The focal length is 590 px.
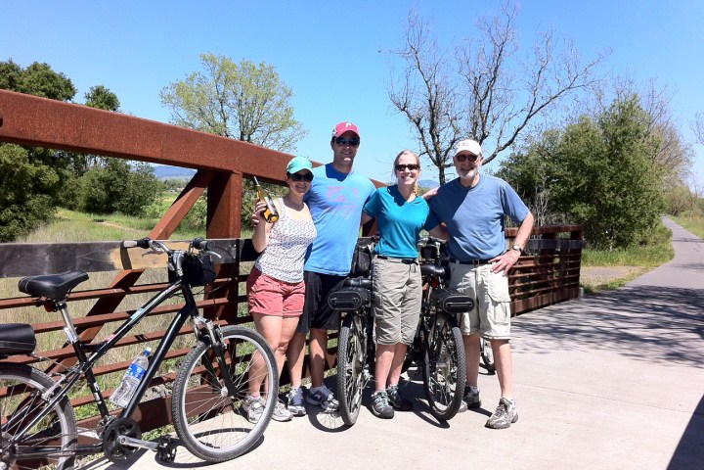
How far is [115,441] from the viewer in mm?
2953

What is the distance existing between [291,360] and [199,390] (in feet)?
2.26

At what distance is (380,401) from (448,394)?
0.48 m

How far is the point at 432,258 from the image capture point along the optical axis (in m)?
4.81

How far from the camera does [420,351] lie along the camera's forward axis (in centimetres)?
451

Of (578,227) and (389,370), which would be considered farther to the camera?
(578,227)

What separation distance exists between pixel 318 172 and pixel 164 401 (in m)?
1.81

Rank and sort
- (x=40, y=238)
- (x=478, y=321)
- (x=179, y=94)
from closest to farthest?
(x=478, y=321) < (x=40, y=238) < (x=179, y=94)

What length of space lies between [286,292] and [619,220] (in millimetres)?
27605

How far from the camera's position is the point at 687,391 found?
16.7 feet

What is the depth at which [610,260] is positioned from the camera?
81.0 ft

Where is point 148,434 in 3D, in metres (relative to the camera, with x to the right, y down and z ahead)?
(-1.47, 1.43, 4.28)

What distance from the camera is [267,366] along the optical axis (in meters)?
3.69

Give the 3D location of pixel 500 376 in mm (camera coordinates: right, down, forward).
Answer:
(1052, 1003, 4219)

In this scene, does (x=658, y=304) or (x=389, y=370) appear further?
(x=658, y=304)

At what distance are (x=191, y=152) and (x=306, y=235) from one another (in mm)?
910

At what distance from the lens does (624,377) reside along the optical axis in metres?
5.48

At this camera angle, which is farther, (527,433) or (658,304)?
(658,304)

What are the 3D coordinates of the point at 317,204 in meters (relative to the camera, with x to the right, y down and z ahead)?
(-0.24, -0.21, 4.14)

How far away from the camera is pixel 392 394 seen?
14.3 ft

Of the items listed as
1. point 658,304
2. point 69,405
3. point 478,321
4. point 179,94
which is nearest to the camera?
point 69,405

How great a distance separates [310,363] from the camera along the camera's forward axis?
14.3 feet

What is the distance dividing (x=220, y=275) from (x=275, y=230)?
25.5 inches
